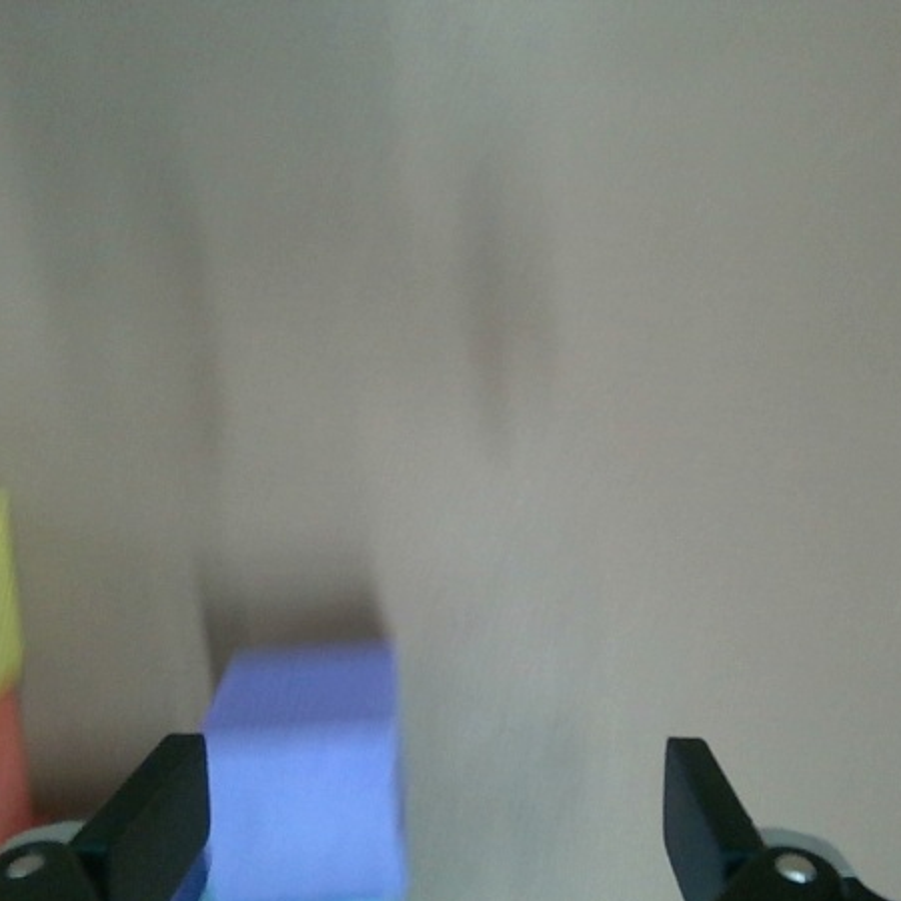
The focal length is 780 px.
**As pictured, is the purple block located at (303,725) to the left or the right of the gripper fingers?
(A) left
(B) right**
A

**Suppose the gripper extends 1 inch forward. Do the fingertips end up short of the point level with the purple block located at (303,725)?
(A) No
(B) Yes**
B

